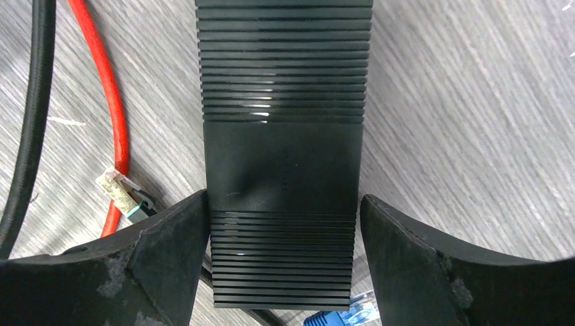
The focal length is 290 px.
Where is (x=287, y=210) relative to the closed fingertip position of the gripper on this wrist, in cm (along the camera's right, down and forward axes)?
(0.2, 0.3, -2.1)

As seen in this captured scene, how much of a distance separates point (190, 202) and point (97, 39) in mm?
86

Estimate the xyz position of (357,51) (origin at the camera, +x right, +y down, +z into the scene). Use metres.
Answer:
(0.026, -0.043, 0.112)

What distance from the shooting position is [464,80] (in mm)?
138

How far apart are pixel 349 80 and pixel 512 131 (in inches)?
3.68

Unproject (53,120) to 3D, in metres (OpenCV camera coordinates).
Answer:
(-0.118, -0.022, 0.145)

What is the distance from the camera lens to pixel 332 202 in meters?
0.127

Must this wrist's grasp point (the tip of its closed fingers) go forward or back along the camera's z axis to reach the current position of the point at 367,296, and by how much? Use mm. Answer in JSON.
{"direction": "forward", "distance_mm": 20}

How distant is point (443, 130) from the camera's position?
144 millimetres

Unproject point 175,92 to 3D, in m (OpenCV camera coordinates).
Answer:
(-0.055, -0.035, 0.141)

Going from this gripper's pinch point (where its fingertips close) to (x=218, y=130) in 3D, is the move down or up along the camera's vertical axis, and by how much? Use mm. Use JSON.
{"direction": "up", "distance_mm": 31}

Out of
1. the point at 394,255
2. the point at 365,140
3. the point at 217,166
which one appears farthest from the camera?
the point at 365,140

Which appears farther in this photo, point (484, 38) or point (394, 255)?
point (484, 38)

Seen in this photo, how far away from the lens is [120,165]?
14.6 centimetres

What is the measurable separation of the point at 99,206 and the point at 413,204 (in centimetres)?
16.8

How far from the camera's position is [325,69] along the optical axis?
114mm

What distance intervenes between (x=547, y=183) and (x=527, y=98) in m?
0.047

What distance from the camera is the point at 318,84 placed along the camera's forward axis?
115mm

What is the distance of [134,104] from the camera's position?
14.3 cm

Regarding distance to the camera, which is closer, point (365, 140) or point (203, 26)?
point (203, 26)

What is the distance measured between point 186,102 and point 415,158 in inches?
4.62

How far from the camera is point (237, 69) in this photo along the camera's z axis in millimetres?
115

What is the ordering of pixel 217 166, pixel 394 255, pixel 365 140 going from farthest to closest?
pixel 365 140, pixel 217 166, pixel 394 255

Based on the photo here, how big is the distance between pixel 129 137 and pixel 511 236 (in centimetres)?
20.9

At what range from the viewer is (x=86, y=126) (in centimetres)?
14.6

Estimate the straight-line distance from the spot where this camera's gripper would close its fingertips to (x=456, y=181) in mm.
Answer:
90

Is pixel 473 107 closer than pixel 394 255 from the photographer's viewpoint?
No
